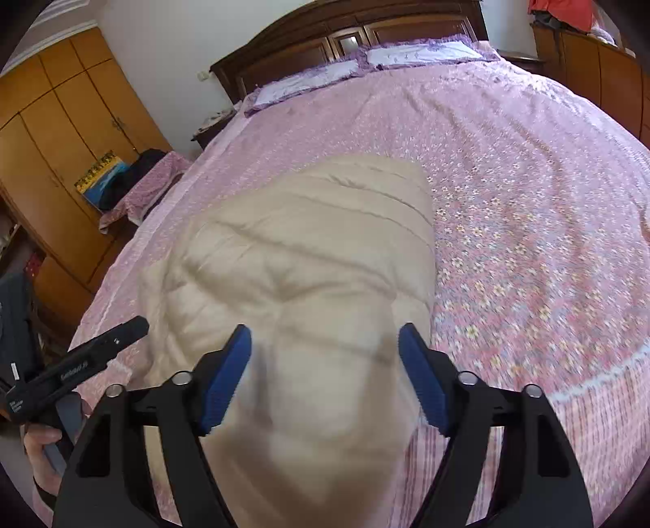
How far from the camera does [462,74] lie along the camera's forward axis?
659 millimetres

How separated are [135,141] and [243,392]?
247.8 centimetres

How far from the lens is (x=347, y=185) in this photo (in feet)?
0.600

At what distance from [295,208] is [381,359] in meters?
0.110

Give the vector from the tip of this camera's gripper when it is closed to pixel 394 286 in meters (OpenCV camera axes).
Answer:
(0.039, -0.025, 0.013)

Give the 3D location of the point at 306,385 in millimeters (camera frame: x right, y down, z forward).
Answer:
(-9, 57, 111)

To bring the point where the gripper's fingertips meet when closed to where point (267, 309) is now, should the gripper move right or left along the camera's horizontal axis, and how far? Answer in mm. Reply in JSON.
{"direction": "left", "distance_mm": 33}

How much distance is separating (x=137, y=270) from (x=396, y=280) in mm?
615

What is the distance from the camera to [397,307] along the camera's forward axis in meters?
0.138

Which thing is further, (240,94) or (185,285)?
(240,94)

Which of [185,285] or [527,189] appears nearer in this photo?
[185,285]

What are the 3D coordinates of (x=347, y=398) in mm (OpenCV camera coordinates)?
(10, 62, 106)

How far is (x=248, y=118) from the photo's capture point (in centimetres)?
111.6

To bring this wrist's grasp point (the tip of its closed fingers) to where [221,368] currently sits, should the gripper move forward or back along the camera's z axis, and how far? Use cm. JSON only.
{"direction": "back", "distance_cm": 5.0}

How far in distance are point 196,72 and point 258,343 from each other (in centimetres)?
231.5

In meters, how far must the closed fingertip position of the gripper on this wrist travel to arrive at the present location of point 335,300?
0.019

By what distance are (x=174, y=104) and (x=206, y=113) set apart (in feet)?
1.273

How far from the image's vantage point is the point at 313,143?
1.734ft

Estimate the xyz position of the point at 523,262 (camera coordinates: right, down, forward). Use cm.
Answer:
(18.4, -0.4, 18.0)

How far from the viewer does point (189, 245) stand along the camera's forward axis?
170 millimetres

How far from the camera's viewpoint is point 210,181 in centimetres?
65.6

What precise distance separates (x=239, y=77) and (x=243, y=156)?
1.367 meters

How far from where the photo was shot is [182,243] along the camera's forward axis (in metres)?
0.176

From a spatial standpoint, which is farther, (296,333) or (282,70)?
(282,70)

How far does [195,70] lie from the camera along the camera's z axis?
1.380m

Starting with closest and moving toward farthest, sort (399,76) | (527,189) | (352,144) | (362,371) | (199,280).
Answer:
(362,371), (199,280), (527,189), (352,144), (399,76)

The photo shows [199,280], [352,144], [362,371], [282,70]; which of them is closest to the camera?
[362,371]
